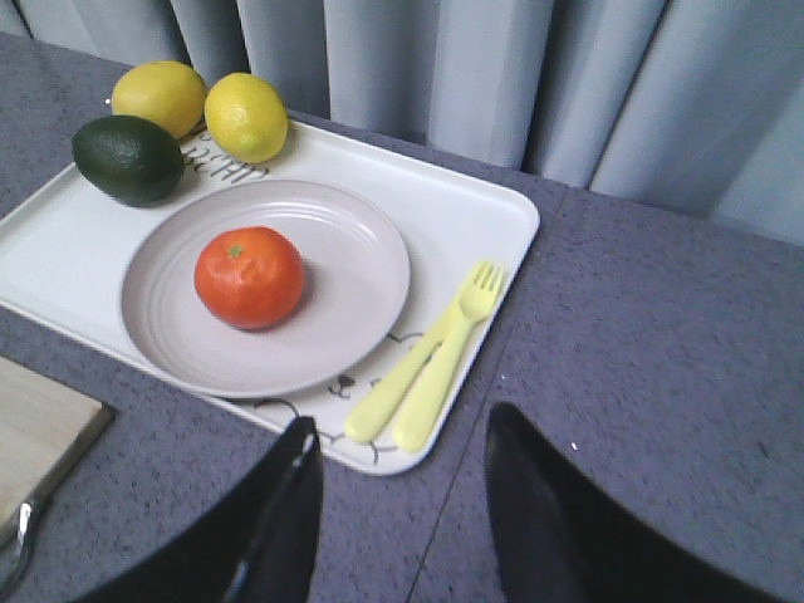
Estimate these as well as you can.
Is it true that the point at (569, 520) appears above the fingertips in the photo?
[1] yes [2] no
[2]
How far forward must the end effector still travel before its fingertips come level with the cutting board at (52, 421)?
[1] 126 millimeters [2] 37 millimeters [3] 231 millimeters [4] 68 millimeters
[3]
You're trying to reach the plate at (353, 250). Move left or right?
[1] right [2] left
[2]
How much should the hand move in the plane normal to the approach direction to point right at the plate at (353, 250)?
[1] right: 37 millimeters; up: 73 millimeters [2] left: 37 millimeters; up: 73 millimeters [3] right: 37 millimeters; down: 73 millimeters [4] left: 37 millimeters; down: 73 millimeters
[4]
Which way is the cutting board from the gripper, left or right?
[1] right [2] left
[2]
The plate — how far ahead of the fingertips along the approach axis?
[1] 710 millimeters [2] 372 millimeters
[2]
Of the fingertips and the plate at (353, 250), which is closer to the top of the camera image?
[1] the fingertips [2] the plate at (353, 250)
[2]
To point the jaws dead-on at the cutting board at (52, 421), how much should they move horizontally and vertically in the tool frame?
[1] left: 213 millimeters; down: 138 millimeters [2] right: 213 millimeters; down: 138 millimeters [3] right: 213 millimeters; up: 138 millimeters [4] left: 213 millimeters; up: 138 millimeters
[1]
